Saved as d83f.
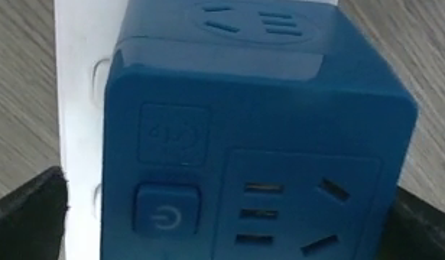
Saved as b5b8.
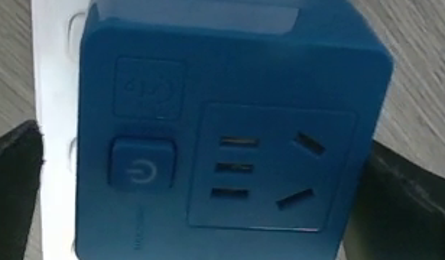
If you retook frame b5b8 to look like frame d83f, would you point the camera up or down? up
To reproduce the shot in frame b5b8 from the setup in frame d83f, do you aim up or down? down
